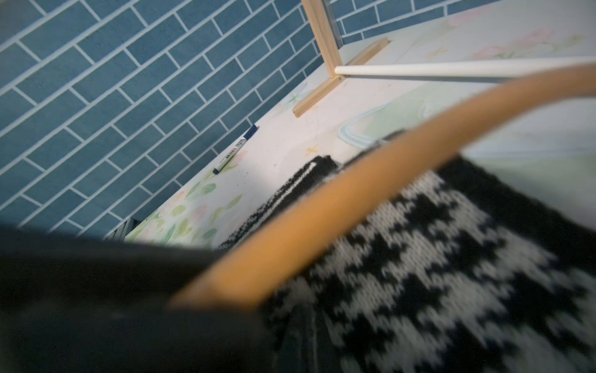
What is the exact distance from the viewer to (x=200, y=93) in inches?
20.75

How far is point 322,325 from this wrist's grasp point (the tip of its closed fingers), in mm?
20

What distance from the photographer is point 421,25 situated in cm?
40.0

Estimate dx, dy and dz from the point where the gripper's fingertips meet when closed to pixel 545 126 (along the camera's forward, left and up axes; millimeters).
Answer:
(57, -178, 97)

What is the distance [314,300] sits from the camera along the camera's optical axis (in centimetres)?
12.2

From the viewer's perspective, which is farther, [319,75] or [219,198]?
[319,75]

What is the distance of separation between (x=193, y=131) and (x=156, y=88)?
0.371ft

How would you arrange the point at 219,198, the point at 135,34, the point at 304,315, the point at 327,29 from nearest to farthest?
the point at 304,315 < the point at 219,198 < the point at 327,29 < the point at 135,34

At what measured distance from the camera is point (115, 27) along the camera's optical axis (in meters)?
0.421

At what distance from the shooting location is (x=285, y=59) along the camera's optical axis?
1.893 feet

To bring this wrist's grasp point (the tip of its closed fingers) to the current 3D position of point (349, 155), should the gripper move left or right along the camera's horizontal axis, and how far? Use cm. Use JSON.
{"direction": "right", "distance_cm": 5.7}

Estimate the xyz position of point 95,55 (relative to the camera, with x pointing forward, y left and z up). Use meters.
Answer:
(0.424, 0.416, 0.262)

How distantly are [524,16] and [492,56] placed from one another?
84 millimetres

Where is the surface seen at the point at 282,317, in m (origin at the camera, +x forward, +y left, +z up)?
(0.132, 0.012, -0.072)

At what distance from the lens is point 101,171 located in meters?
0.492

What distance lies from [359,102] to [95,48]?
0.531m

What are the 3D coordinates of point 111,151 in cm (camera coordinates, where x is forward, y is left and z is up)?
(48.9, 44.3, 9.2)

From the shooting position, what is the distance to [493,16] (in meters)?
0.294

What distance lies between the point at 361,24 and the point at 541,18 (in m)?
0.423

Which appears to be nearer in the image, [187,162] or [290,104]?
[290,104]

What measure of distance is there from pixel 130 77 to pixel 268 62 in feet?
1.048

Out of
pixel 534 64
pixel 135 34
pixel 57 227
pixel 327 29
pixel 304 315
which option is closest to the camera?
pixel 304 315

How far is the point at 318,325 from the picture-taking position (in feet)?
0.260

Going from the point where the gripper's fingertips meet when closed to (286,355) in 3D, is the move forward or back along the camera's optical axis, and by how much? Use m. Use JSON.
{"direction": "back", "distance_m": 0.030}

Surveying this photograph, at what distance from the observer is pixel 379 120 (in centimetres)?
26.6

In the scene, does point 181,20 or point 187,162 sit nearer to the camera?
point 181,20

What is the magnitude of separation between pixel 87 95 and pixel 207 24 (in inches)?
11.51
